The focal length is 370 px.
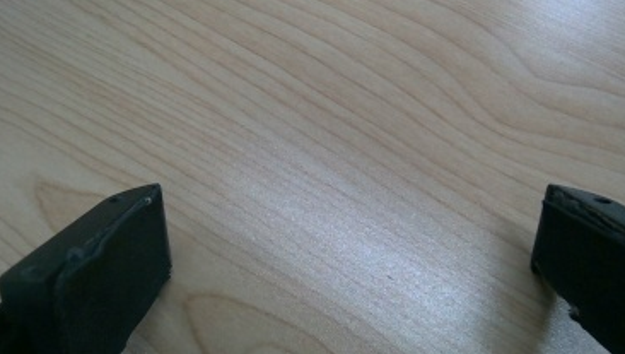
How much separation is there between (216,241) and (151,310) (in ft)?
0.076

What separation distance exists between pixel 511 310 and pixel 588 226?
3.5cm

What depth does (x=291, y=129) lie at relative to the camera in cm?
11.7

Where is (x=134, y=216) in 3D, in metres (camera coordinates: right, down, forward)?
(-0.033, 0.007, 0.070)

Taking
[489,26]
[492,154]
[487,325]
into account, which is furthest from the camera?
[489,26]

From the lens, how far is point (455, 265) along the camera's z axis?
0.099 metres

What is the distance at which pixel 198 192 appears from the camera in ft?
0.356

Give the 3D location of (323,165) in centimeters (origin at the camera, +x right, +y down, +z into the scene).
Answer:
(0.3, -0.4, 11.2)

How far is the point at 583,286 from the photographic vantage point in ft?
0.237

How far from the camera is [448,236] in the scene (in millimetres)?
102

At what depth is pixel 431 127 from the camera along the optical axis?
4.60 inches

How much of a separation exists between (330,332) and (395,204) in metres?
0.039

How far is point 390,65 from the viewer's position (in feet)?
0.418

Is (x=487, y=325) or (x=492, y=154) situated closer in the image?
(x=487, y=325)

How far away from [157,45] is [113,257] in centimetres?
9.4

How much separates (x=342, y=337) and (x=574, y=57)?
123 mm

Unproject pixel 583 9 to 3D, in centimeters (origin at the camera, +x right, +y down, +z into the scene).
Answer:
(10.3, -6.3, 13.8)

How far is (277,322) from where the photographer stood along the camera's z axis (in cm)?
9.4

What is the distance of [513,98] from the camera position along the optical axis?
0.121 metres

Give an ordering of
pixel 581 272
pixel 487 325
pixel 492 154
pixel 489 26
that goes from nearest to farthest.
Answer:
pixel 581 272, pixel 487 325, pixel 492 154, pixel 489 26

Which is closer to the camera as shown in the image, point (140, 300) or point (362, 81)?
point (140, 300)

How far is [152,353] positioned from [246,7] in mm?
118

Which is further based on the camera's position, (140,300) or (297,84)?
(297,84)
